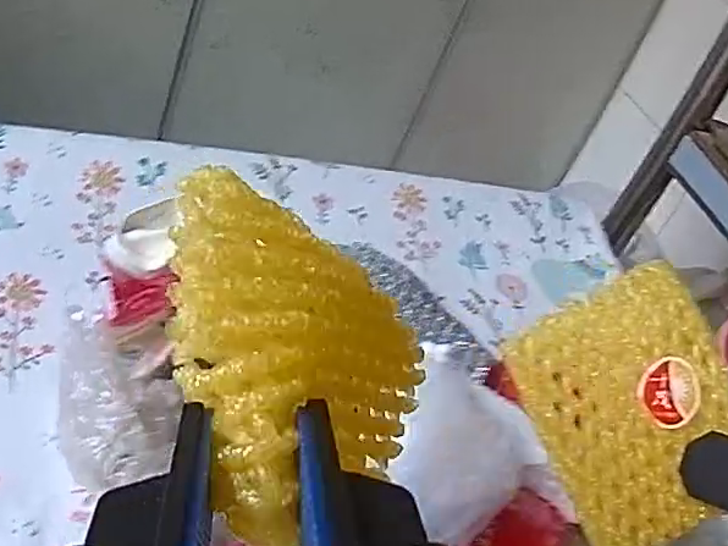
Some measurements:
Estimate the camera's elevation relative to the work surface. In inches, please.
around 9.3 inches

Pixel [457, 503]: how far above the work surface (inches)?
around 1.4 inches

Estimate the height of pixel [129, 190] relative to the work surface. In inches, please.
around 0.0 inches

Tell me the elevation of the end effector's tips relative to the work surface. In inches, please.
around 5.0 inches

